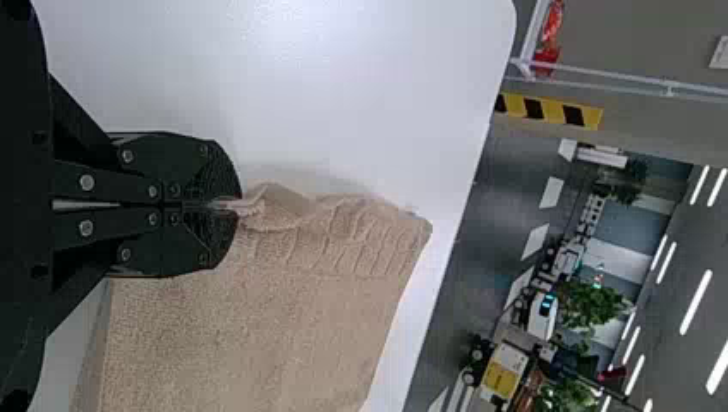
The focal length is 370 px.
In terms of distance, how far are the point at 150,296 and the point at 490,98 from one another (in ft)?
1.41

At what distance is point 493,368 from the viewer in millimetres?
4934

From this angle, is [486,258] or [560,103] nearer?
[560,103]

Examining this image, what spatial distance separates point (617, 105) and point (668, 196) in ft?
40.17

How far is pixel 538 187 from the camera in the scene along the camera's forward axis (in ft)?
18.12

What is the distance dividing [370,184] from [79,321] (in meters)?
0.21

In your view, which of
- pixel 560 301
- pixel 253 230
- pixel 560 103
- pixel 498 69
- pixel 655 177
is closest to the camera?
pixel 253 230

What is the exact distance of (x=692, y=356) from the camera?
586.2 centimetres

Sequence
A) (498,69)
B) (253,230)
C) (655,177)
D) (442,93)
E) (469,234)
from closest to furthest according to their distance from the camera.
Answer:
(253,230)
(442,93)
(498,69)
(469,234)
(655,177)

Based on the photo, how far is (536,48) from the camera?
1.66 metres

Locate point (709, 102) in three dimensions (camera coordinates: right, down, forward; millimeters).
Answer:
(1411, -418, 1504)

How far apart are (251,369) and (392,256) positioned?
154mm

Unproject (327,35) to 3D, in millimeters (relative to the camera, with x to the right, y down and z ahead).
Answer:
(-22, -102, 222)

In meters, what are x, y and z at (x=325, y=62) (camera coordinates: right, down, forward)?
(-0.024, -0.087, 0.229)

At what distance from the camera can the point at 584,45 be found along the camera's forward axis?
1.76 m

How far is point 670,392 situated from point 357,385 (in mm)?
8267

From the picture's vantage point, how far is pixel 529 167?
15.113 ft

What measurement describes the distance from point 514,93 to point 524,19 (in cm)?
37.3

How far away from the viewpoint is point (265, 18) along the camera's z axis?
0.19m

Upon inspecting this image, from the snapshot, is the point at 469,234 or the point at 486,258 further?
the point at 486,258

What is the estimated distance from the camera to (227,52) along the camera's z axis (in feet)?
0.58

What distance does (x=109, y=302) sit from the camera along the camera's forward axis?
167mm

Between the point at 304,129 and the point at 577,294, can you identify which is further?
the point at 577,294
